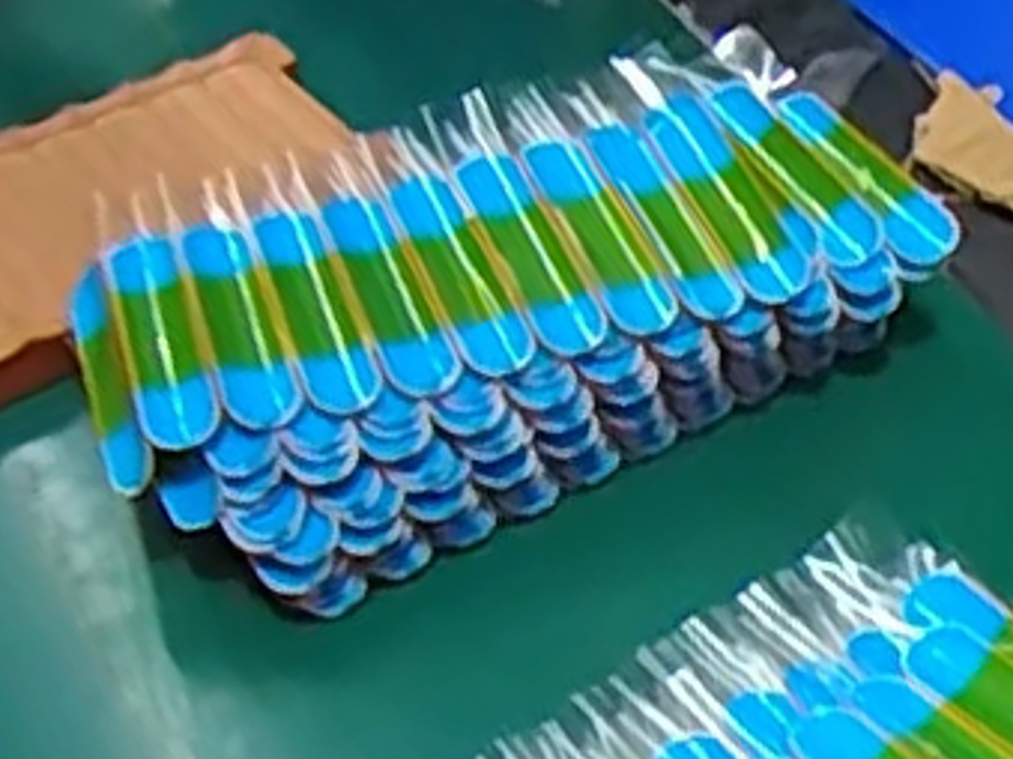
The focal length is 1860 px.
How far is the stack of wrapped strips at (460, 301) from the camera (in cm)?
39.9
